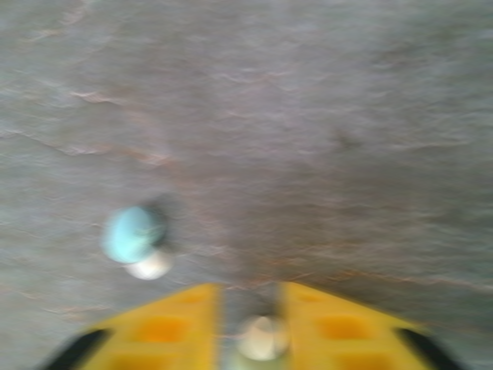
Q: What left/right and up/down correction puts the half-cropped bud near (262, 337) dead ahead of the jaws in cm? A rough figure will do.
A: To aim the arm at the half-cropped bud near (262, 337), jog it 0cm to the right and 1cm down.
